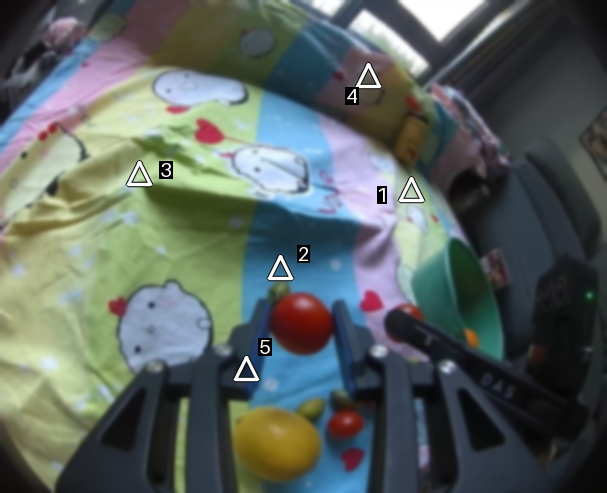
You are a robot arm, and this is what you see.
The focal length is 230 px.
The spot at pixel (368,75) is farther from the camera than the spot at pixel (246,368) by 12.9 in.
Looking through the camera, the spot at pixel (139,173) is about 6.2 in away.
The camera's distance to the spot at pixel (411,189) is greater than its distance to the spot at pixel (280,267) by 9.8 in.
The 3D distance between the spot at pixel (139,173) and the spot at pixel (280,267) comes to 6.0 in.
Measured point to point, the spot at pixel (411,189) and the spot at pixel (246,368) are 19.1 in apart.
